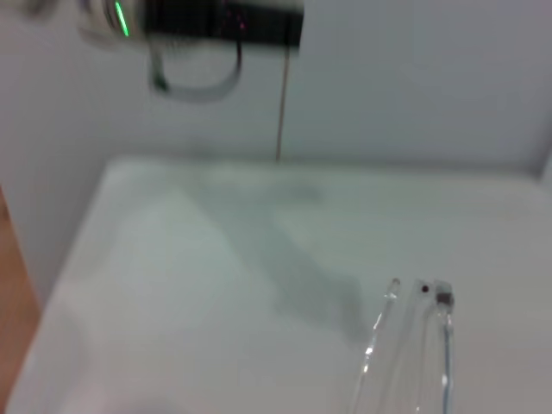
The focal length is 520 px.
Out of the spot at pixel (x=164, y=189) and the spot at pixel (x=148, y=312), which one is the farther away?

Between the spot at pixel (x=164, y=189) and the spot at pixel (x=148, y=312), the object deeper in the scene is the spot at pixel (x=164, y=189).

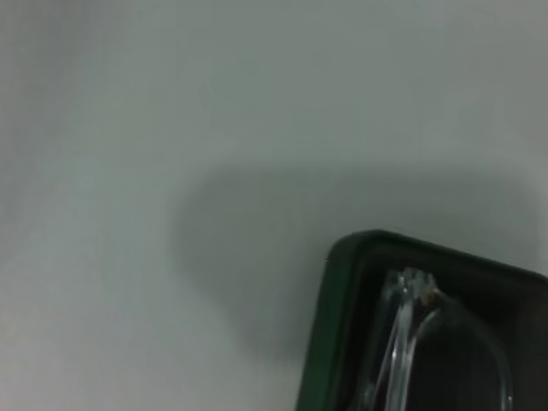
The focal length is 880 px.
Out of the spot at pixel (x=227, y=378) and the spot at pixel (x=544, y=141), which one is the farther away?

Between the spot at pixel (x=227, y=378) and the spot at pixel (x=544, y=141), the object deeper in the scene is the spot at pixel (x=544, y=141).

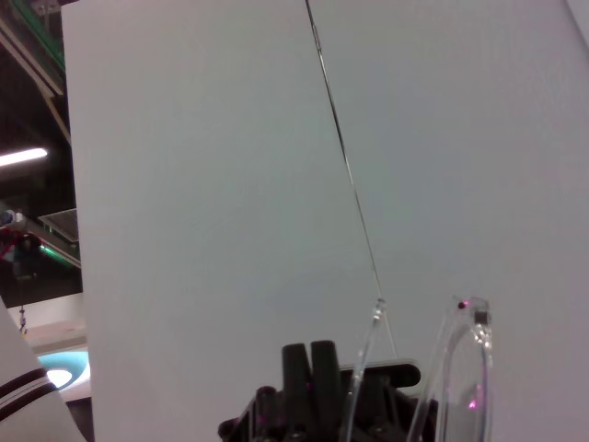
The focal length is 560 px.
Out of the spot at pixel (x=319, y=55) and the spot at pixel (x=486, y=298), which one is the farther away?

Between the spot at pixel (x=319, y=55) and the spot at pixel (x=486, y=298), the object deeper in the scene is the spot at pixel (x=319, y=55).

